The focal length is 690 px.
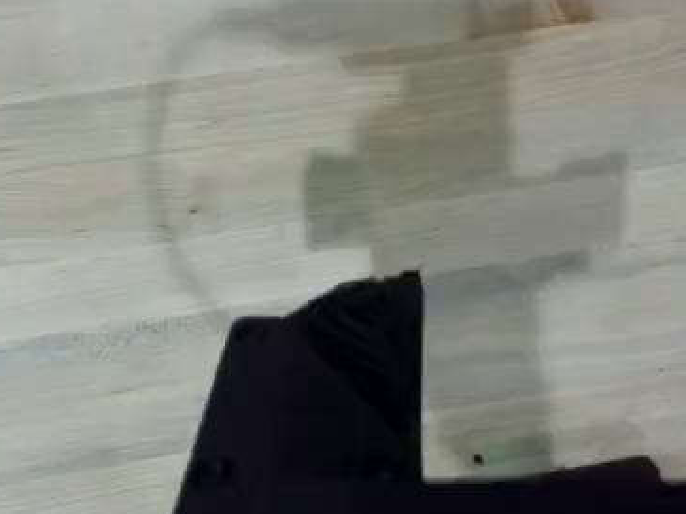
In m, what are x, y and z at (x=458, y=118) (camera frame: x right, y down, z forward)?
(0.069, -0.083, 0.403)

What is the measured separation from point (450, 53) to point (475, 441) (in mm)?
250

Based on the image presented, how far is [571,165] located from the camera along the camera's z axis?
16.00 inches

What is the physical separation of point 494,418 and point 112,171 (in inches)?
11.15

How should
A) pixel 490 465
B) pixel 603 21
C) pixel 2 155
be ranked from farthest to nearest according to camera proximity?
1. pixel 490 465
2. pixel 2 155
3. pixel 603 21

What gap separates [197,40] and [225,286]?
14.5cm

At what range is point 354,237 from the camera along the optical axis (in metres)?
0.42

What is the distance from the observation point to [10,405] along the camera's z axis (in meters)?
0.46

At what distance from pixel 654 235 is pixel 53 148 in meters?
0.36

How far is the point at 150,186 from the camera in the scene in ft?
1.38

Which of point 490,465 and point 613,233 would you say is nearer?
point 613,233

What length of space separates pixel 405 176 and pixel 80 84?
19.2cm

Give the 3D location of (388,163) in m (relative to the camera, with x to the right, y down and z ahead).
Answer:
(0.028, -0.056, 0.411)

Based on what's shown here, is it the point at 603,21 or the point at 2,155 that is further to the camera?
the point at 2,155

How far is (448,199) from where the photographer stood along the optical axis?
1.361 ft

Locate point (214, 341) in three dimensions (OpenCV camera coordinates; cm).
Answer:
(-7.9, 5.2, 44.3)

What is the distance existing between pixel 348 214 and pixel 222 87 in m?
0.10

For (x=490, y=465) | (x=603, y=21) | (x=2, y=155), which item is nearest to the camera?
(x=603, y=21)

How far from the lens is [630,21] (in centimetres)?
38.5

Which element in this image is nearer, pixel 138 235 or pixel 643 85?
pixel 643 85

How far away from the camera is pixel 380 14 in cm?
39.1

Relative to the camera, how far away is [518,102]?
399 millimetres

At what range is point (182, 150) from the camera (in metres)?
0.41
